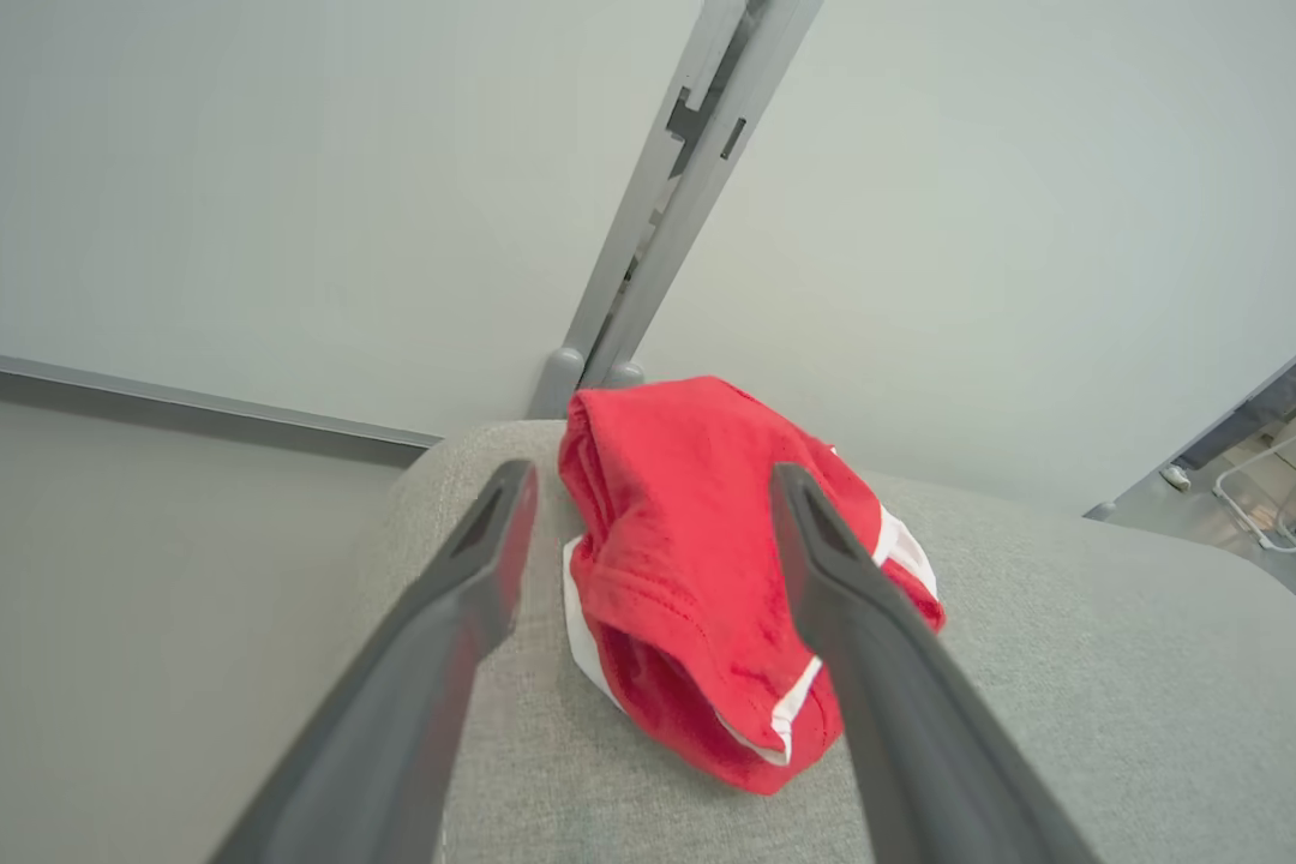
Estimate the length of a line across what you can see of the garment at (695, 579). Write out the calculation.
Physical span ≈ 13.3 cm
Edges: (598, 684), (822, 442)
Span in pixels = √((822 − 598)² + (684 − 442)²) = 330 px
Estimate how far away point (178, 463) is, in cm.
57.7
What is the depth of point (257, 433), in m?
0.641
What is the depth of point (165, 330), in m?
0.518
